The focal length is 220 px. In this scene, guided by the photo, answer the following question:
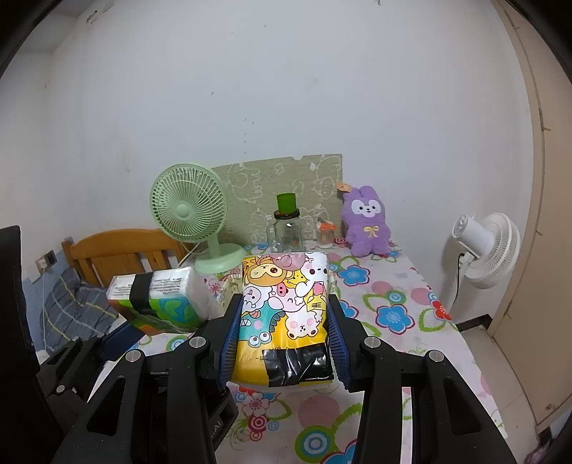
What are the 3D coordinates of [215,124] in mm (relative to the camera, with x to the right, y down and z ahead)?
(-224, -390, 611)

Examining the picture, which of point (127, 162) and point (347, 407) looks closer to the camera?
point (347, 407)

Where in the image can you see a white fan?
[490, 250]

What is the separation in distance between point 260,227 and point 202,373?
70.4 centimetres

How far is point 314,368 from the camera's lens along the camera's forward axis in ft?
0.28

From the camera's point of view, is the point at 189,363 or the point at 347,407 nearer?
the point at 189,363

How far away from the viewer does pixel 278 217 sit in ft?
1.94

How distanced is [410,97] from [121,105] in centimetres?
106.7

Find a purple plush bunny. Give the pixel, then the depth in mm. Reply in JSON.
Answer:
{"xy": [365, 228], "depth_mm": 594}

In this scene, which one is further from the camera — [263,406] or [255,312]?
[263,406]

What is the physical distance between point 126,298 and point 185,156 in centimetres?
68.5

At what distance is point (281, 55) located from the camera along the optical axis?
1.645 ft

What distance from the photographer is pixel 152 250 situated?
0.79m

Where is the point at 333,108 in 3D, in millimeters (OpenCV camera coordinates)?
(151, -421, 576)

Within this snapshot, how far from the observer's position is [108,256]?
0.82m

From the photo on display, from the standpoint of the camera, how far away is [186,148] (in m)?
0.65

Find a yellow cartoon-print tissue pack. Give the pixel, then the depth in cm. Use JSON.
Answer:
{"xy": [286, 307], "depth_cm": 10.5}

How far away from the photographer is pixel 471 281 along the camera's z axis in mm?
579

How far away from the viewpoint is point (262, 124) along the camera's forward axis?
611mm

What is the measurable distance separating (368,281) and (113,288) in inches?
19.77

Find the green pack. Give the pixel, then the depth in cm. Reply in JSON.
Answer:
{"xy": [168, 300], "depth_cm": 10.8}
